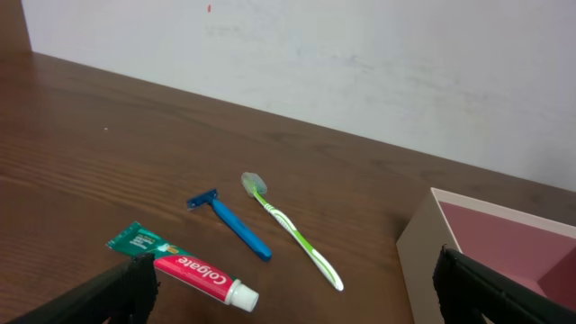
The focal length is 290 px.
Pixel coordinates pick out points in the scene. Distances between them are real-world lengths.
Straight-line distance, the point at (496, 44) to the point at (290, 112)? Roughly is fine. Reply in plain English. Taking depth into account, the point at (496, 44) and the point at (290, 112) are 40 cm apart.
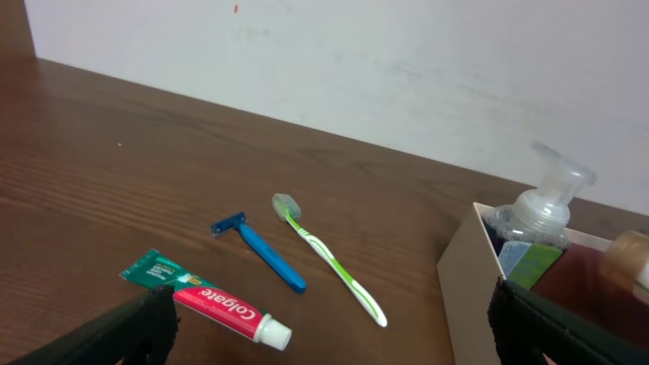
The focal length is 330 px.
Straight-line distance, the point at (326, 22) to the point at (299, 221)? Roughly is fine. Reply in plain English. Taking depth into account, the point at (326, 22) and the point at (299, 221) are 34 cm apart.
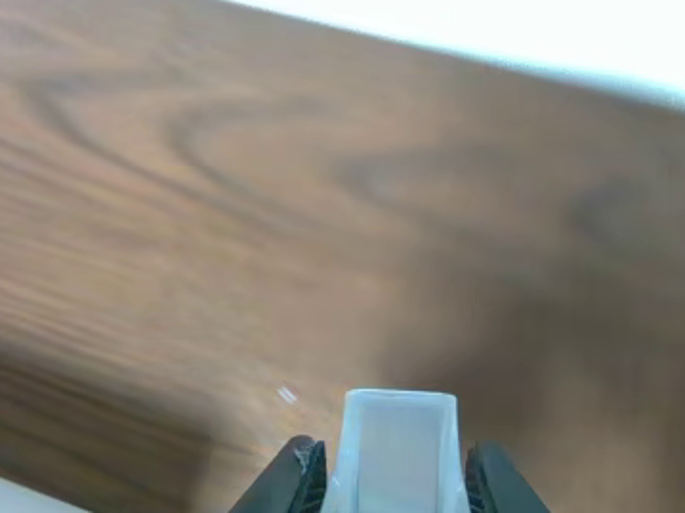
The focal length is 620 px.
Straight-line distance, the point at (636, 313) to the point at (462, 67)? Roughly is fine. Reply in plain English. Taking depth into account, the point at (636, 313) and the point at (462, 67) are 18 cm apart.
